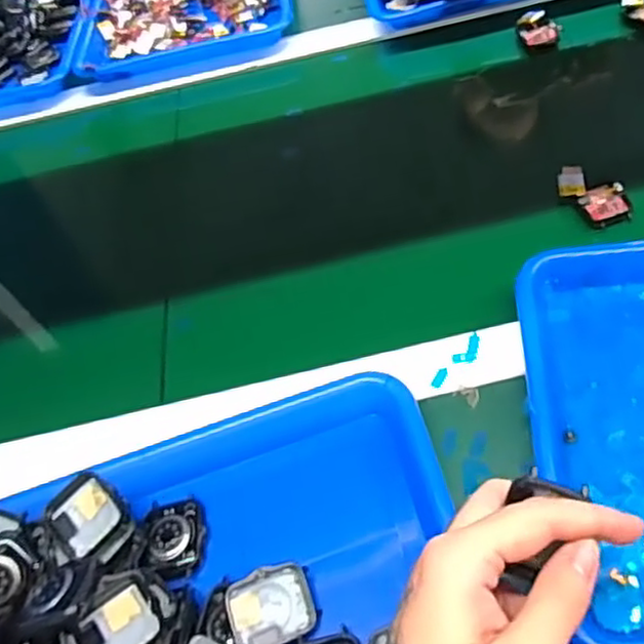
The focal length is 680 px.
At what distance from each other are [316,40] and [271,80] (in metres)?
0.075

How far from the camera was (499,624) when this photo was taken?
0.257 m

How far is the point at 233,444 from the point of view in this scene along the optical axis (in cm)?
44.3

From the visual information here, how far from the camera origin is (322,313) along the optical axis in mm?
691

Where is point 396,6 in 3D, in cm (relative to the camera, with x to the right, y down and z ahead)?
(8.0, -33.2, 66.9)

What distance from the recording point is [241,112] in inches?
26.41

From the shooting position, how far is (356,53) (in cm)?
69.2

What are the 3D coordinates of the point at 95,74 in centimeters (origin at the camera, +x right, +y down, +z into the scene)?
(-23.8, -27.1, 73.7)

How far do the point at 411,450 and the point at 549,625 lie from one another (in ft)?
0.539

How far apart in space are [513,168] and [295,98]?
45.9 centimetres

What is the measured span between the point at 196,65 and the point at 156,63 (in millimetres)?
45

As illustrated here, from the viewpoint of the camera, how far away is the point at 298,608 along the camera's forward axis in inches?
15.25

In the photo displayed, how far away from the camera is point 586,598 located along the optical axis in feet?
0.855

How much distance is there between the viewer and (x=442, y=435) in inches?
16.88

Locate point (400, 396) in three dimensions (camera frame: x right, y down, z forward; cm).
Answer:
(5.1, 4.3, 42.2)

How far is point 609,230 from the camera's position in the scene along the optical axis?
0.482 meters
